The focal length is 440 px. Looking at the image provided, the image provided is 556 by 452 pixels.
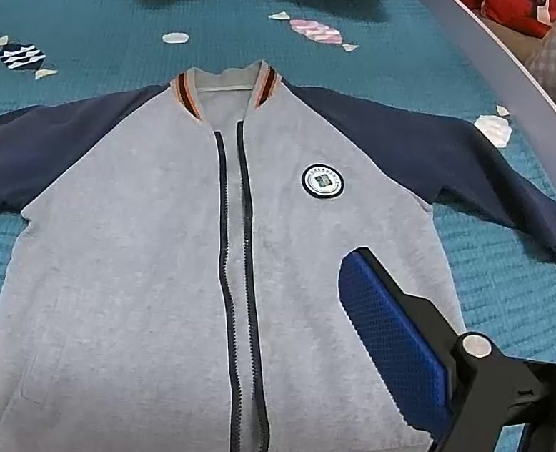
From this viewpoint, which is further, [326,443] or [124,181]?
[124,181]

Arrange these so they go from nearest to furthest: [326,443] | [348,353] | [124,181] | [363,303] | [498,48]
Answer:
[363,303]
[326,443]
[348,353]
[124,181]
[498,48]

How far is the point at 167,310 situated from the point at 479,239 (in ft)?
1.22

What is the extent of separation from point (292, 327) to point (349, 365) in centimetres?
6.5

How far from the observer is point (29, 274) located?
361 millimetres

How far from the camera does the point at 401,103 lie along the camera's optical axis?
652 millimetres

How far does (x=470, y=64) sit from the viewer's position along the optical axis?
76.2 centimetres

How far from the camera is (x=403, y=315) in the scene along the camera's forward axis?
95mm

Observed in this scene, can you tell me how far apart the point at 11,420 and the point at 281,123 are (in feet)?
1.49

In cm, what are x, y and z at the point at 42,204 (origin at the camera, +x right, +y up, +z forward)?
(-24.0, 1.6, 40.7)

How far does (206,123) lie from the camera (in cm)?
53.7

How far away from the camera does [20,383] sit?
0.30 meters

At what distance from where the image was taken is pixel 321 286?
1.414 feet

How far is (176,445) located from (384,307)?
27.2 centimetres

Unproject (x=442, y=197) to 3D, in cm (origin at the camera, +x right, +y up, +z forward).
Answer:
(21.2, 2.6, 53.6)

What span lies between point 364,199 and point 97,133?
327 mm

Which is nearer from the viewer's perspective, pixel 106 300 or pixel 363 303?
pixel 363 303

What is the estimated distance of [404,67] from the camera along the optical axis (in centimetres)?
71.9

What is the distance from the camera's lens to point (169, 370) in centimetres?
34.4

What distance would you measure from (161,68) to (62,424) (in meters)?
0.51

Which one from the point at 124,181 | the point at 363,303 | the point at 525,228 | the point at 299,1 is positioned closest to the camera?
the point at 363,303

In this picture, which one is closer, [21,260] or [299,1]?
[21,260]

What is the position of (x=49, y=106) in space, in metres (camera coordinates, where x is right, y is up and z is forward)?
(-0.303, 0.155, 0.515)
